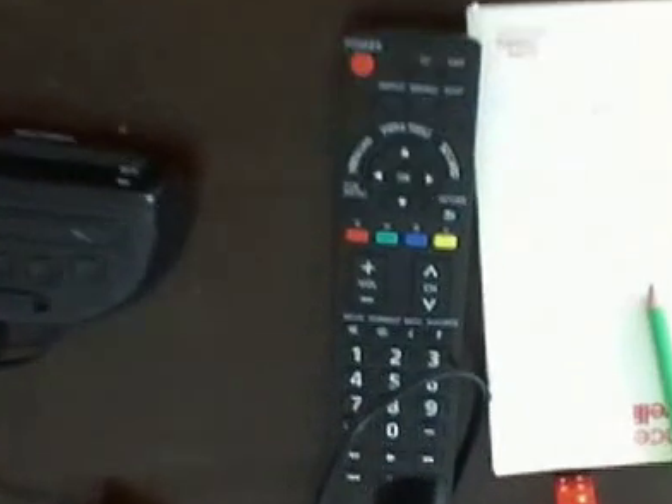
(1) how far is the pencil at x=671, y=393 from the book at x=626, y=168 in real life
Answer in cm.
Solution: About 9.3 cm.
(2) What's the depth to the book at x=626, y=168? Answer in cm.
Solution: About 47.3 cm.
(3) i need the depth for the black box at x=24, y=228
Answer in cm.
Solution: About 46.8 cm.
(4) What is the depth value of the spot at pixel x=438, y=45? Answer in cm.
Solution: About 45.3 cm.
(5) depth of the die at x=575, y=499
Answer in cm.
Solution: About 51.4 cm.
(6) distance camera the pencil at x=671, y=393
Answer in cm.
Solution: About 49.0 cm.
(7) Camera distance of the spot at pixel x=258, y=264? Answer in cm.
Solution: About 50.8 cm.
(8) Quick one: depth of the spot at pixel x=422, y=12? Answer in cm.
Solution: About 47.0 cm.
